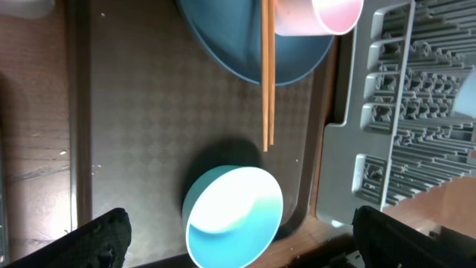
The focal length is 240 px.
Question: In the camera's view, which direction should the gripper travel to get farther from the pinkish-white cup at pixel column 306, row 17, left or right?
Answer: left

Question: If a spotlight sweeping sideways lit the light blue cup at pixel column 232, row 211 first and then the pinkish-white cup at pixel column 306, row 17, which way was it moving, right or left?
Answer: right

